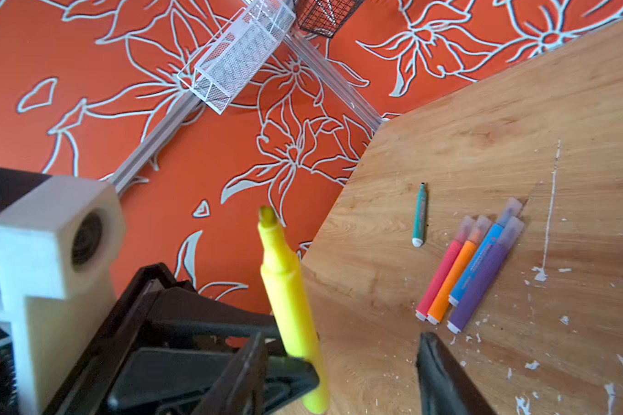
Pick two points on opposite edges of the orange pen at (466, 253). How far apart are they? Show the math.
True size ≈ 13.5 cm
Endpoints: (430, 323), (486, 216)
Size in the image = √((486 − 430)² + (323 − 216)²) = 121 px
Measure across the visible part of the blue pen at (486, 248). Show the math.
True size ≈ 13.5 cm
Endpoints: (452, 304), (517, 200)
Size in the image = √((517 − 452)² + (304 − 200)²) = 123 px
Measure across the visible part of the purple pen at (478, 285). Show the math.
True size ≈ 13.4 cm
Endpoints: (452, 331), (518, 219)
Size in the image = √((518 − 452)² + (331 − 219)²) = 130 px
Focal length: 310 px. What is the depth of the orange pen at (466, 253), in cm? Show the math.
Depth = focal length × true size ÷ size in the image = 310 × 13.5 ÷ 121 = 34.6 cm
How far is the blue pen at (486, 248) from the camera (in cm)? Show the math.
Depth = focal length × true size ÷ size in the image = 310 × 13.5 ÷ 123 = 34.0 cm
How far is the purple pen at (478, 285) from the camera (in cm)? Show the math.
Depth = focal length × true size ÷ size in the image = 310 × 13.4 ÷ 130 = 32.0 cm
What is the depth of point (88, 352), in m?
0.137
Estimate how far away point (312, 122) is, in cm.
87.2
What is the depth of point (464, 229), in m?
0.388
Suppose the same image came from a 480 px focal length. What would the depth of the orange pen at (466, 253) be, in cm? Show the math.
Depth = focal length × true size ÷ size in the image = 480 × 13.5 ÷ 121 = 53.6 cm
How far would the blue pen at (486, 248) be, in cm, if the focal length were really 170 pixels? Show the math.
Depth = focal length × true size ÷ size in the image = 170 × 13.5 ÷ 123 = 18.7 cm
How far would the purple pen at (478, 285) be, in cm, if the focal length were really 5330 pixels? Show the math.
Depth = focal length × true size ÷ size in the image = 5330 × 13.4 ÷ 130 = 549.4 cm
